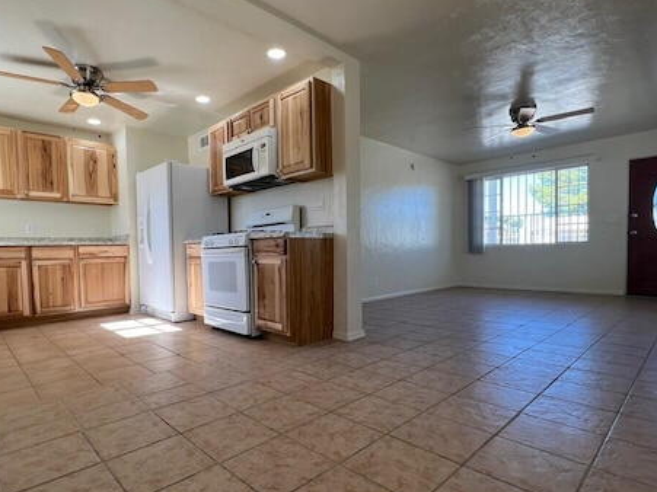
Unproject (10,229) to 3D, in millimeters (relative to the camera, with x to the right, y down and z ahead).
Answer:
(-3930, -205, 4275)

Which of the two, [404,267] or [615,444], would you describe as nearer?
[615,444]

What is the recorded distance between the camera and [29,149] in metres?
4.18

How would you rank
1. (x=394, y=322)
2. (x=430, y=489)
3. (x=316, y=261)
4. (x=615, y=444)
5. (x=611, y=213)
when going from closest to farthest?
(x=430, y=489) < (x=615, y=444) < (x=316, y=261) < (x=394, y=322) < (x=611, y=213)

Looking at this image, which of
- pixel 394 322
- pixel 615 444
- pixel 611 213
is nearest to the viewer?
pixel 615 444

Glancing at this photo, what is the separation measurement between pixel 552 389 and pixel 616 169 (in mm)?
5336

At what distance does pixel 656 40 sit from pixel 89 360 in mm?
4999

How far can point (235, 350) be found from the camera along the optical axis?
113 inches

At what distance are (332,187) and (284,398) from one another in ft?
6.45

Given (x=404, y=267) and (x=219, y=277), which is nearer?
(x=219, y=277)

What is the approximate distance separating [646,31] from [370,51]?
2035 millimetres

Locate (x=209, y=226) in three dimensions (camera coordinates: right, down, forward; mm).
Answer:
(-1425, -222, 4329)

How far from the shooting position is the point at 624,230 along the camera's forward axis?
6.13 m

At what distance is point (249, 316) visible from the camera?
10.5 ft

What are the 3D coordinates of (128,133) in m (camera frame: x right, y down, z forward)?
(-2.59, -1.44, 4.69)

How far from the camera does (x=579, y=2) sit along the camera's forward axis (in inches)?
110

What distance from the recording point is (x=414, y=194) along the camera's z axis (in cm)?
662

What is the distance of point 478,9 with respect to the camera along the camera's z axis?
2.77 metres

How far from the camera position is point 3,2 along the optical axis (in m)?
2.27

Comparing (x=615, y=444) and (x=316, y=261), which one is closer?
(x=615, y=444)

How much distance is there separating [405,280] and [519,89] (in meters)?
3.13

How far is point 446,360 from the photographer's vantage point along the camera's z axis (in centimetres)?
269

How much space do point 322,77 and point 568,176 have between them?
5.07 meters
